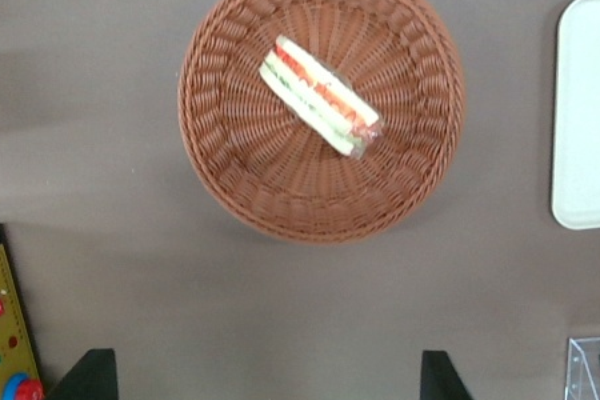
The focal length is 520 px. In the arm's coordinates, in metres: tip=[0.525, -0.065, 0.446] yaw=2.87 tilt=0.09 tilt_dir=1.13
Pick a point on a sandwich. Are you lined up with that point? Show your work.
Sandwich: pixel (320, 95)
Going straight down, the gripper lands at: (303, 142)
Offset right in the picture ≈ 0.018 m
Offset up in the picture ≈ 0.058 m
Picture right, in the arm's axes = (cos(yaw), sin(yaw)) = (cos(2.87), sin(2.87)) = (-0.963, 0.268)
Picture up, in the arm's axes = (-sin(yaw), cos(yaw)) = (-0.268, -0.963)
Move = offset right · picture right + offset up · picture up = 0.018 · (-0.963, 0.268) + 0.058 · (-0.268, -0.963) = (-0.033, -0.051) m
Goal = tip + move = (0.525, -0.065) + (-0.033, -0.051) = (0.492, -0.116) m
Length of the move = √((-0.033)² + (-0.051)²) = 0.061 m
Lined up (within 0.02 m)? 0.061 ≥ 0.02, so no
